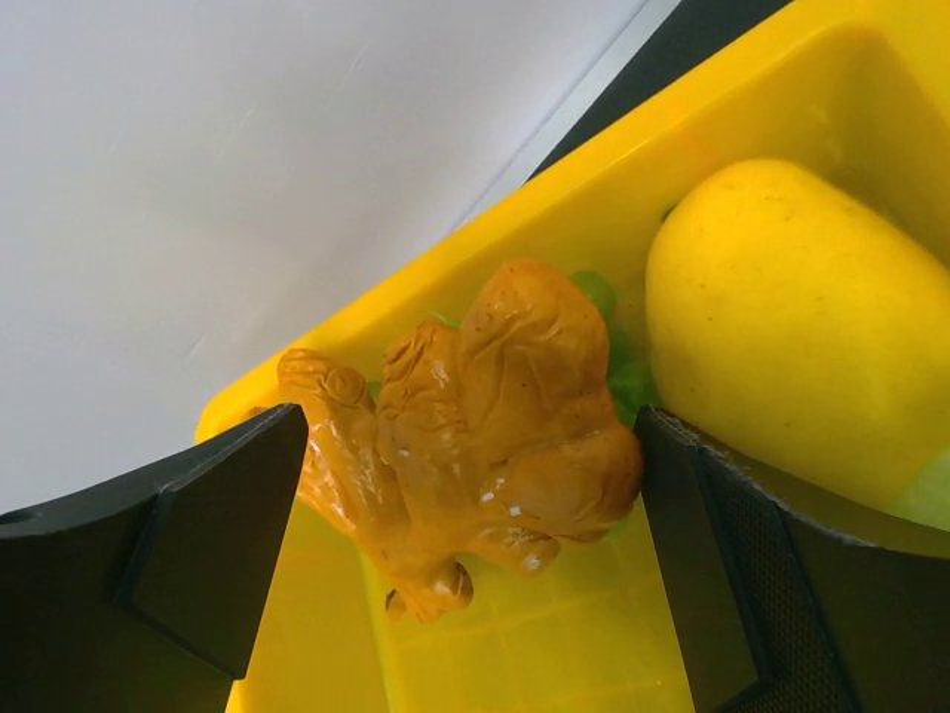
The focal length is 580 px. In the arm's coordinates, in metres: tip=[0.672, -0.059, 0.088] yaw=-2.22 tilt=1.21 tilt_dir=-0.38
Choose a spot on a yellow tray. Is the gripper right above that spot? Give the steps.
Yellow tray: at (836, 88)
Where the gripper would land: (466, 426)
Offset right in the picture: about 0.091 m
Offset up in the picture: about 0.068 m
Picture right, in the arm's axes = (cos(yaw), sin(yaw)) = (cos(-2.22), sin(-2.22)) = (-0.605, -0.797)
Picture up, in the arm's axes = (-sin(yaw), cos(yaw)) = (0.797, -0.605)
Move = offset right * picture right + offset up * picture up = 0.091 * (-0.605, -0.797) + 0.068 * (0.797, -0.605) = (-0.001, -0.114) m
Goal = tip + move = (0.672, -0.059) + (-0.001, -0.114) = (0.671, -0.173) m
Length of the move = sqrt((-0.001)^2 + (-0.114)^2) = 0.114 m
Lined up (within 0.02 m)? 0.114 >= 0.02, so no
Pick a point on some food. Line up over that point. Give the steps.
Food: at (493, 452)
Where the gripper would land: (466, 426)
Offset right in the picture: about 0.015 m
Offset up in the picture: about -0.008 m
Picture right, in the arm's axes = (cos(yaw), sin(yaw)) = (cos(-2.22), sin(-2.22)) = (-0.605, -0.797)
Picture up, in the arm's axes = (-sin(yaw), cos(yaw)) = (0.797, -0.605)
Move = offset right * picture right + offset up * picture up = 0.015 * (-0.605, -0.797) + (-0.008) * (0.797, -0.605) = (-0.015, -0.007) m
Goal = tip + move = (0.672, -0.059) + (-0.015, -0.007) = (0.657, -0.066) m
Length of the move = sqrt((-0.015)^2 + (-0.007)^2) = 0.017 m
Already lined up (within 0.02 m)? 0.017 < 0.02, so yes
